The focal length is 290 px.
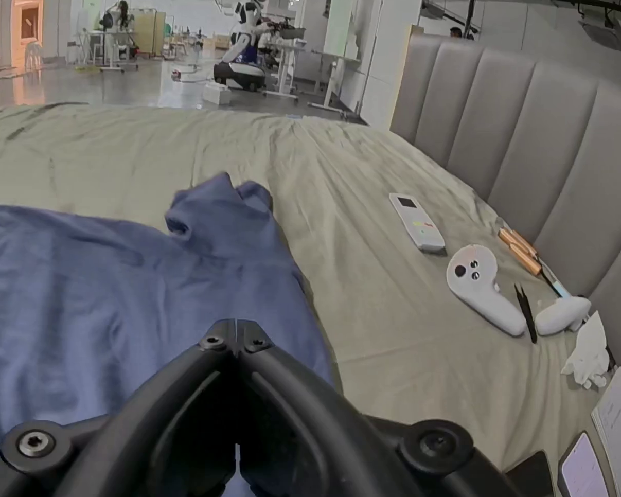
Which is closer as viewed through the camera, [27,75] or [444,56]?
[444,56]

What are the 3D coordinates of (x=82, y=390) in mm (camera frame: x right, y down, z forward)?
(-146, 108, 145)

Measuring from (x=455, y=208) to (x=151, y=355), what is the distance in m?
0.554

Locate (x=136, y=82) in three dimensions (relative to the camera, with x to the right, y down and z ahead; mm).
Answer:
(-2386, -2326, 3122)

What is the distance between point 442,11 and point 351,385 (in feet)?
32.439

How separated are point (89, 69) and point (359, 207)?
5.774m

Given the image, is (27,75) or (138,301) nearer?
(138,301)

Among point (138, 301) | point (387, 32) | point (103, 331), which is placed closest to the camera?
point (103, 331)

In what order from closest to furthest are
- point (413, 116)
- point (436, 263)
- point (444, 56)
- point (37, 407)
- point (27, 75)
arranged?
1. point (37, 407)
2. point (436, 263)
3. point (444, 56)
4. point (413, 116)
5. point (27, 75)

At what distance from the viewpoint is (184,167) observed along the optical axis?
422 millimetres

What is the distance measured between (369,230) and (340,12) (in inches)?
156.57

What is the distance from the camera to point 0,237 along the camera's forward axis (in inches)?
7.51

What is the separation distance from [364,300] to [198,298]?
0.163 meters

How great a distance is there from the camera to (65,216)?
250 millimetres

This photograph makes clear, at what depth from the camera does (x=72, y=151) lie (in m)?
0.373

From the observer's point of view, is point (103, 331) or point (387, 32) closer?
point (103, 331)

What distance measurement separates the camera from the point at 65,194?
28.4cm

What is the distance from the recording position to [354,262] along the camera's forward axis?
1.124 feet

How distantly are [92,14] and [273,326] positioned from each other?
7712 millimetres

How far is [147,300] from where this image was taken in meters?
0.218

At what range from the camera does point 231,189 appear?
1.115 feet

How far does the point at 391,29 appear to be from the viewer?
2.267 metres

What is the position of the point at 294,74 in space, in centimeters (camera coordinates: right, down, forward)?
(-16.1, -304.1, 455.9)
